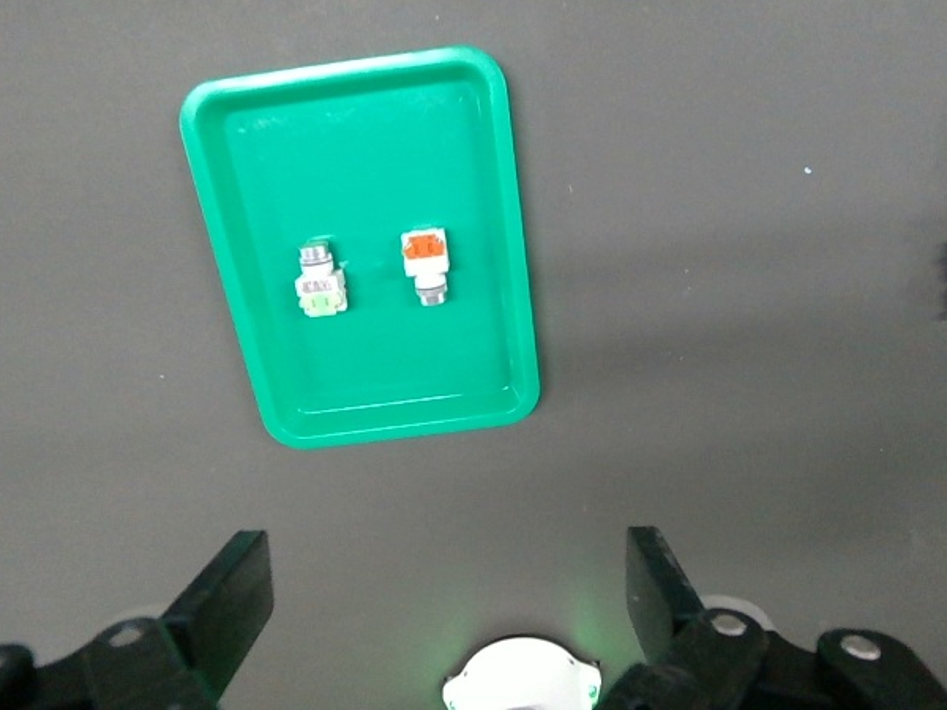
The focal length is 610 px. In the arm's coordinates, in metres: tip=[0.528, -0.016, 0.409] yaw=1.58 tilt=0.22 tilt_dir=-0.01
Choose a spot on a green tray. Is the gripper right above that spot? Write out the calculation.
Green tray: pixel (352, 153)
Where the gripper would land: (478, 268)
Gap right in the image ≈ -0.105 m
Gap up in the image ≈ 0.104 m
Image right, in the arm's axes = (cos(yaw), sin(yaw)) = (cos(1.58), sin(1.58)) = (-0.009, 1.000)
Image up, in the arm's axes = (-sin(yaw), cos(yaw)) = (-1.000, -0.009)
Move = gap right × image right + gap up × image up = -0.105 × (-0.009, 1.000) + 0.104 × (-1.000, -0.009) = (-0.103, -0.106) m
New position = tip + move = (0.528, -0.016) + (-0.103, -0.106) = (0.425, -0.122) m
Distance to move = √((-0.103)² + (-0.106)²) = 0.148 m
Lined up (within 0.02 m)? 0.148 ≥ 0.02, so no
